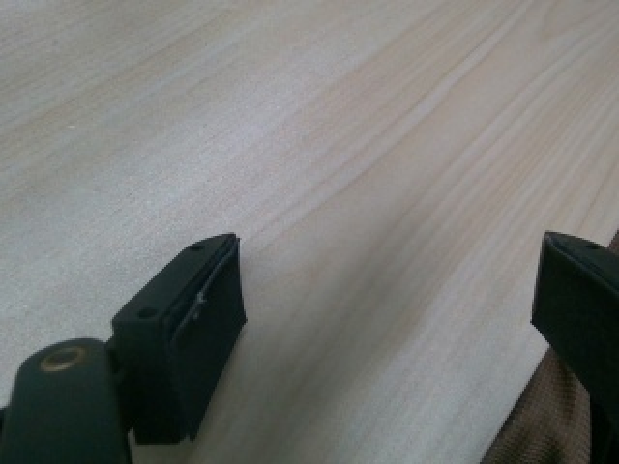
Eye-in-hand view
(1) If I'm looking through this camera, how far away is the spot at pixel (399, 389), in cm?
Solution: 11.5
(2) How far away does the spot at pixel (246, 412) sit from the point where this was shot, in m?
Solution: 0.105
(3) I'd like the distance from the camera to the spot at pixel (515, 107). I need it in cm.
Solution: 15.2
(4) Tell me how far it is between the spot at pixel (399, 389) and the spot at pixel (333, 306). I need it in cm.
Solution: 3.0
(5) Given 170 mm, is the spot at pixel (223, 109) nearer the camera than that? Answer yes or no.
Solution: yes
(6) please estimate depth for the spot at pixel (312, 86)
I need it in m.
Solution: 0.134
